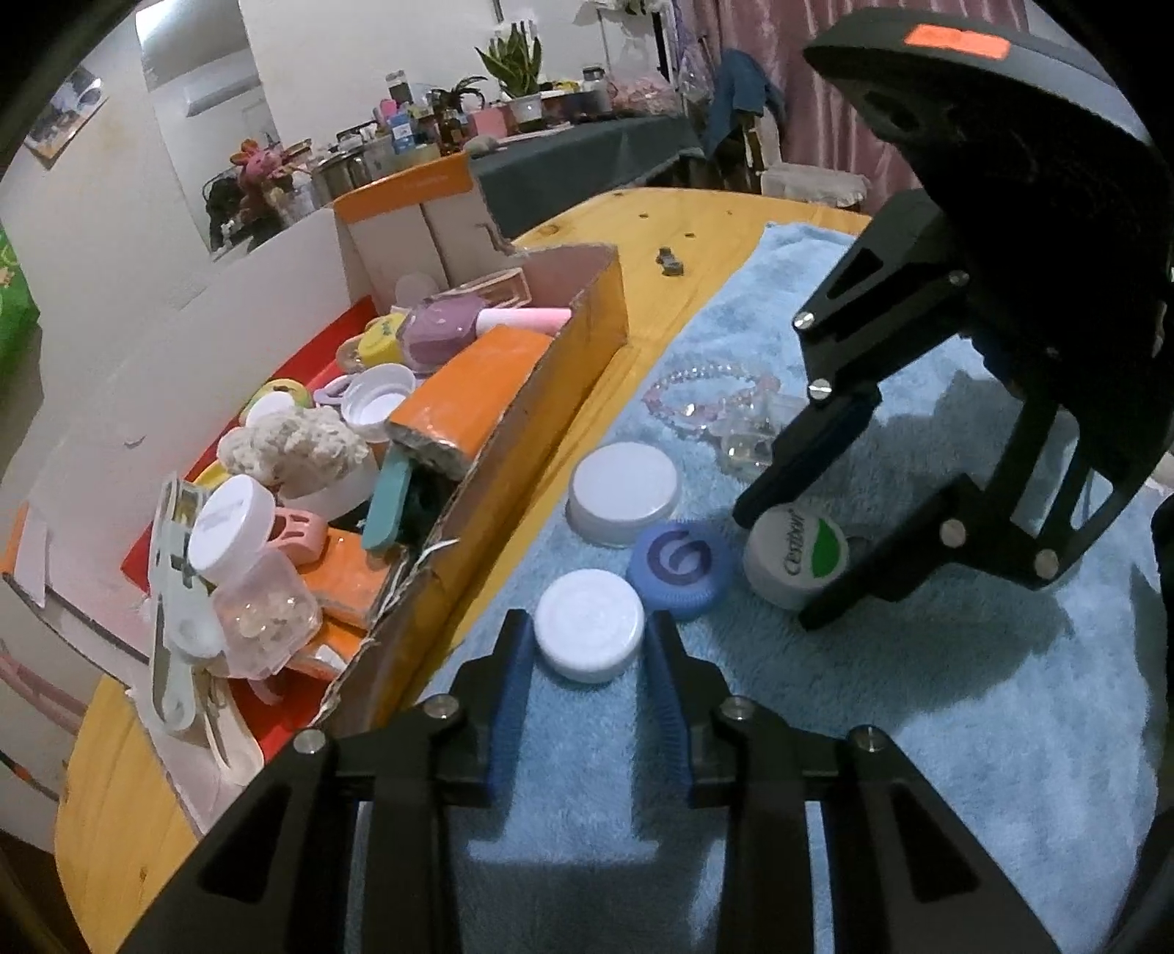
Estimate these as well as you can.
From the image, the width of the large round white plastic cap located at (588,617) is estimated at 3.0 centimetres.
As the crow flies, the blue towel located at (596,800) to the large round white plastic cap located at (588,617) is 5.1 centimetres.
Along the camera's viewing axis, the large round white plastic cap located at (588,617) is 12.0 centimetres out.
